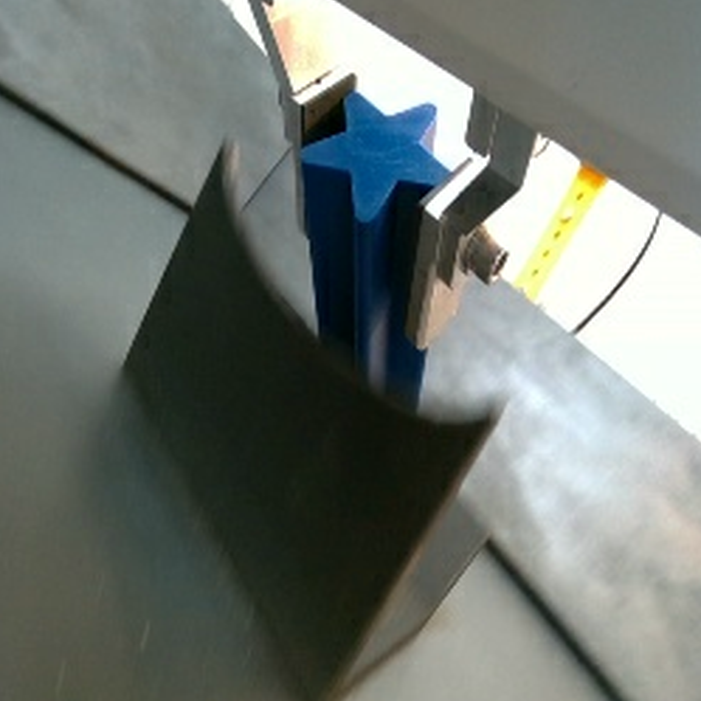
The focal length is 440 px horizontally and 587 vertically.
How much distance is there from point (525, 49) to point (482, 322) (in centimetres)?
36.7

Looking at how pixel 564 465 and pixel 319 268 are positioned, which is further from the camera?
pixel 564 465

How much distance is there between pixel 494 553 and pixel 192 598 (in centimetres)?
24.6

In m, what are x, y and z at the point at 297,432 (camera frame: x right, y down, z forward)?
(-0.015, 0.017, 0.125)

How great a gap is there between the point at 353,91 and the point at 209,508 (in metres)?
0.11

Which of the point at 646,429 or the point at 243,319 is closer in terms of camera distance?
the point at 243,319

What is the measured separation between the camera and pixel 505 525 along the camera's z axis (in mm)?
311

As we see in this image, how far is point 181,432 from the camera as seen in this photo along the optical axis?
0.489 feet

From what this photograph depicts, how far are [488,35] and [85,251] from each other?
215mm

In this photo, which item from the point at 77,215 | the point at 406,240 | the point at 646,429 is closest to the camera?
the point at 406,240

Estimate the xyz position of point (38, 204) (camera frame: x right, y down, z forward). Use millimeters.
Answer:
(-160, -56, 221)

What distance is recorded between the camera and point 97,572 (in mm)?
99

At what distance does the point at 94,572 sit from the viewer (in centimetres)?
9.9

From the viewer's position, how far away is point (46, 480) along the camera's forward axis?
107mm

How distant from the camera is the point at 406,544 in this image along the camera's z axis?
105mm

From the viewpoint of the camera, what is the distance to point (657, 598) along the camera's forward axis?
0.29 meters

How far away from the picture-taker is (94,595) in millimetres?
95

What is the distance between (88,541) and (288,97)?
0.10 m

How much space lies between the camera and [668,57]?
0.06 metres

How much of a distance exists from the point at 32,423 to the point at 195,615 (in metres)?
0.06

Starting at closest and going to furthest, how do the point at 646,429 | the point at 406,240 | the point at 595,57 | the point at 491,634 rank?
1. the point at 595,57
2. the point at 406,240
3. the point at 491,634
4. the point at 646,429

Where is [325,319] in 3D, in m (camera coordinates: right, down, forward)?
(-0.008, -0.007, 0.142)

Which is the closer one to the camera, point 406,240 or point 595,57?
point 595,57
